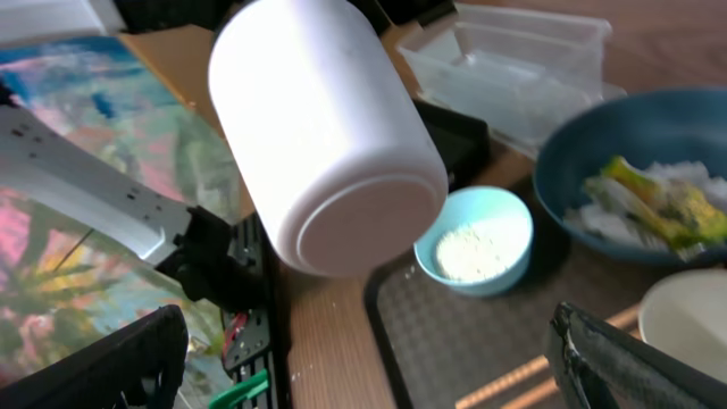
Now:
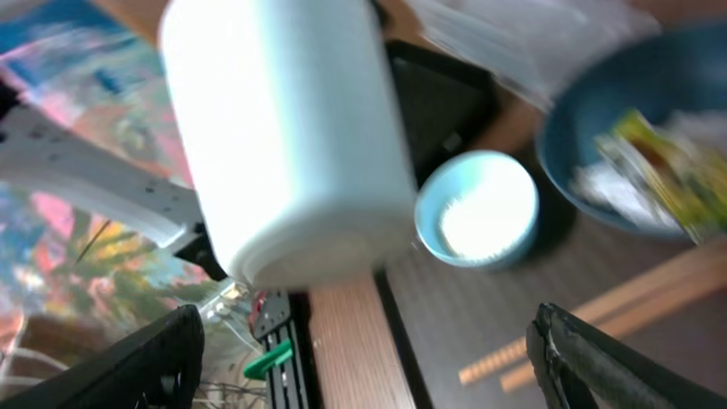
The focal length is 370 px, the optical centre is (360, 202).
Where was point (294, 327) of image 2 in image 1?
[272, 359]
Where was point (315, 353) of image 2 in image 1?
[292, 388]
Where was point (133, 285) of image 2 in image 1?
[74, 328]
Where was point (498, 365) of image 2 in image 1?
[497, 392]
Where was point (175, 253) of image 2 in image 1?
[155, 266]
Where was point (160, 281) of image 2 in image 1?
[107, 325]
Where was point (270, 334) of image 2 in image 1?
[244, 366]
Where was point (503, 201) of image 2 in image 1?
[499, 233]
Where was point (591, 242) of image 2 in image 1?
[584, 273]
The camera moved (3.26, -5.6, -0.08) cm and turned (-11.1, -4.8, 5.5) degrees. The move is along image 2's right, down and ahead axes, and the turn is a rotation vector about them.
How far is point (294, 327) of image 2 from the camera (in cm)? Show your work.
Same point in image 1: (272, 359)
Lens distortion: small
With the camera's turn undone = (272, 359) rotated by (11.1, 4.8, -5.5) degrees = (319, 284)
Shift in y = 284 - 327 = -43 px
Pixels from centre = 284 - 202 = 82 px
Depth = (focal length * move down - pixels from centre * move ahead) / shift = (370 * (-5.6) - 82 * (-0.08)) / (-43) = (-2072 - (-6.56)) / (-43) = -2065.44 / (-43) = 48.0 cm
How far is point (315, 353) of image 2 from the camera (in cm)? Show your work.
Same point in image 1: (292, 388)
Lens distortion: small
With the camera's turn undone = (292, 388) rotated by (11.1, 4.8, -5.5) degrees = (341, 308)
Shift in y = 308 - 353 = -45 px
Pixels from centre = 308 - 202 = 106 px
Depth = (focal length * move down - pixels from centre * move ahead) / shift = (370 * (-5.6) - 106 * (-0.08)) / (-45) = (-2072 - (-8.48)) / (-45) = -2063.52 / (-45) = 45.9 cm
